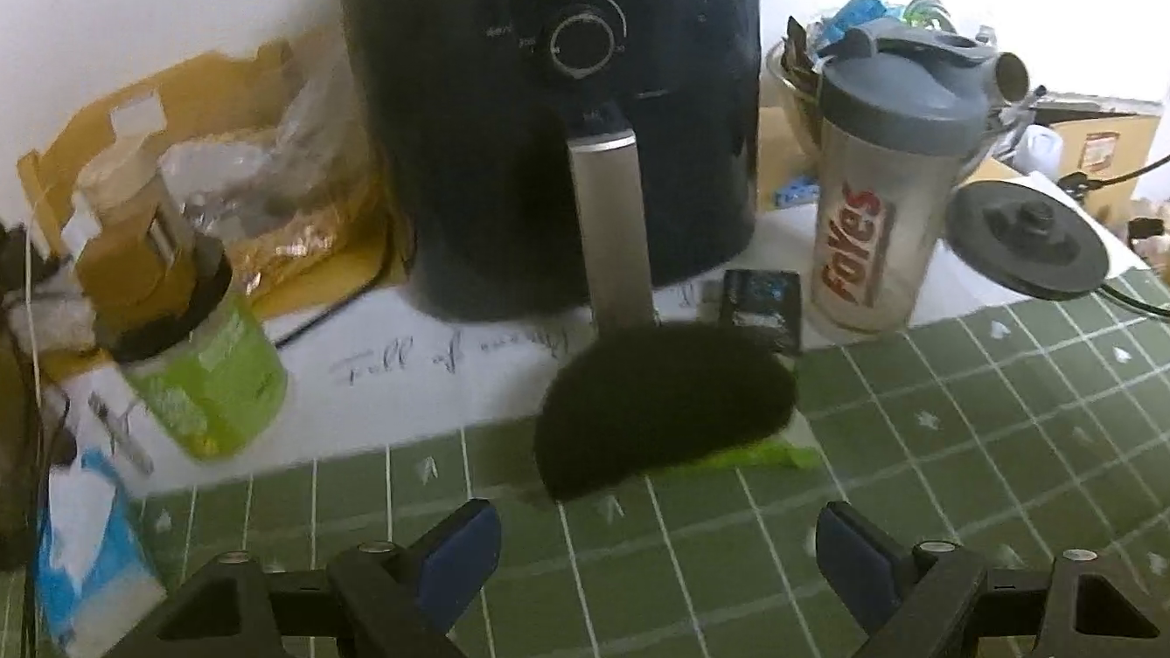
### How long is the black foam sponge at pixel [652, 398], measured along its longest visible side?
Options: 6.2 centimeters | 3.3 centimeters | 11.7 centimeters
11.7 centimeters

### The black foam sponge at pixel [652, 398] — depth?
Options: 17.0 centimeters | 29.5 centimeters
29.5 centimeters

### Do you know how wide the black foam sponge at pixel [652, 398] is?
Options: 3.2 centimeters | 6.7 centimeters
6.7 centimeters

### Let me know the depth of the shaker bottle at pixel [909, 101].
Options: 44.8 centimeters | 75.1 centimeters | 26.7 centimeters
26.7 centimeters

